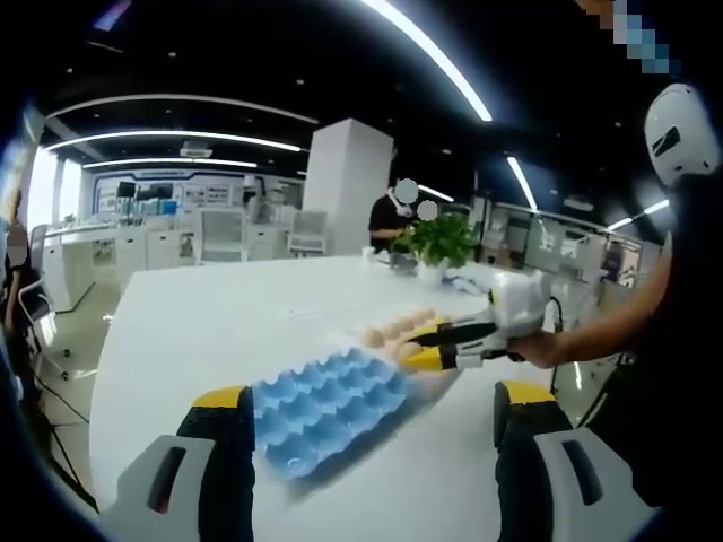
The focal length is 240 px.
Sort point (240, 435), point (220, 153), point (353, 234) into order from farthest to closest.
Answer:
point (220, 153) > point (353, 234) > point (240, 435)

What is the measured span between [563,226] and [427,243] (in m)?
5.569

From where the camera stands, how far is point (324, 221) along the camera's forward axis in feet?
10.144

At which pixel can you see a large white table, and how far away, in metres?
(226, 316), 0.489 metres

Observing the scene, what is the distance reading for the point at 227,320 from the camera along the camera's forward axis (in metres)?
0.475

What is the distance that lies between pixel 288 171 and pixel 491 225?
6.019 meters

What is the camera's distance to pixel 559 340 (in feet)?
0.755

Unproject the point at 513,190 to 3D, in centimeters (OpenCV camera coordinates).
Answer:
(350.6, -209.5, 484.8)

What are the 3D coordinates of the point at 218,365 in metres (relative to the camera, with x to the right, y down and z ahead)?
(-0.253, 0.149, 0.324)

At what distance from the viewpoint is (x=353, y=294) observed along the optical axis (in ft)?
2.585

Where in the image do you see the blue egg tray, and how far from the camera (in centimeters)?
[322, 407], 26.3 centimeters

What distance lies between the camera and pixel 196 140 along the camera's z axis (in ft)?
13.411

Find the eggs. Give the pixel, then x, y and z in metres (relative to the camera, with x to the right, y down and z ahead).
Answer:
[395, 328], at (0.053, 0.106, 0.482)

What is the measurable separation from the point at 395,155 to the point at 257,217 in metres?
2.869

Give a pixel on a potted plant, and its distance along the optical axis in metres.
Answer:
(438, 243), 0.963 metres

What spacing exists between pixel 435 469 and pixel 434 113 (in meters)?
4.019

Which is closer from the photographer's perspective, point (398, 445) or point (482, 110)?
point (398, 445)

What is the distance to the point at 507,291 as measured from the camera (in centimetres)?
24.1

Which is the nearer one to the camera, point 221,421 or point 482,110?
point 221,421

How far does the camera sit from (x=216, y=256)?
1742 mm

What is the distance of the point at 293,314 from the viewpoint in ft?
1.867
